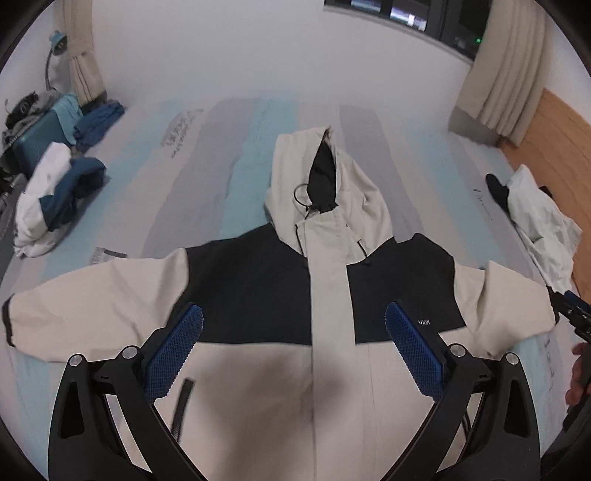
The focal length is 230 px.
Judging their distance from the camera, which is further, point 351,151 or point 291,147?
point 351,151

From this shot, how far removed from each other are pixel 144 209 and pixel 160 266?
206mm

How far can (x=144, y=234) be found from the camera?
37.2 cm

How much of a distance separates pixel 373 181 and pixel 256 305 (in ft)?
1.350

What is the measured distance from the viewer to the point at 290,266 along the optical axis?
32.7cm

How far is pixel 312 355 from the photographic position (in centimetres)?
25.4

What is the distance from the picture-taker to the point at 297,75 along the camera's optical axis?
0.677 meters

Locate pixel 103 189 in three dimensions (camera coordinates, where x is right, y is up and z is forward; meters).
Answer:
(-0.501, 0.144, 0.433)

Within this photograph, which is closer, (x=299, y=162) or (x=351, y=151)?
(x=299, y=162)

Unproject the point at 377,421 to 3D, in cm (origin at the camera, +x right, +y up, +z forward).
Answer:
(10.6, -21.8, 20.1)

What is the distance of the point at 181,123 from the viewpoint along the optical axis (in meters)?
0.602

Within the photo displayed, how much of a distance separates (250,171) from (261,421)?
0.482 metres

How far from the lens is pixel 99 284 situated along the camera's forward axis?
0.273m

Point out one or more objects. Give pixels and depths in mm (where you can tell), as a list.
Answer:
- white garment (543, 222)
- wooden headboard (554, 141)
- striped bed (207, 178): 479 mm
- teal suitcase (37, 141)

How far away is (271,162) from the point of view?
0.524 m

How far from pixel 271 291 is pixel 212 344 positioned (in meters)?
0.107

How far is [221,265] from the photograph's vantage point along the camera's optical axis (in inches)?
12.47

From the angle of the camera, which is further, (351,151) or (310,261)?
(351,151)
